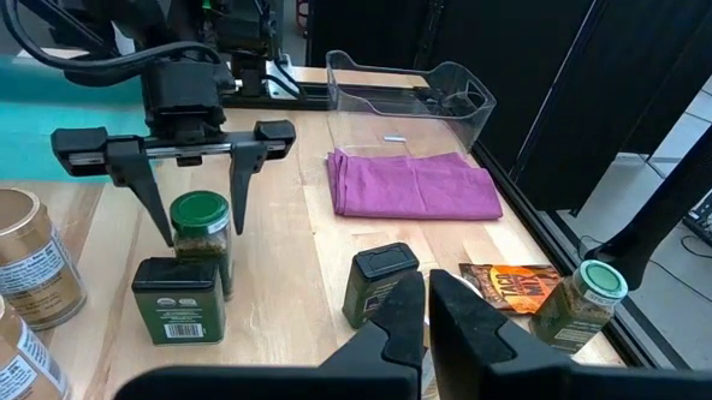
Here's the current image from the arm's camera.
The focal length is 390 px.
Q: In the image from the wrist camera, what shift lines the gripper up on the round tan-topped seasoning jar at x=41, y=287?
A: Approximately 28.1 cm left and 10.0 cm down.
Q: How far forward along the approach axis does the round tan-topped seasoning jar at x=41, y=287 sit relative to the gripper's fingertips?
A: Close to 16.7 cm.
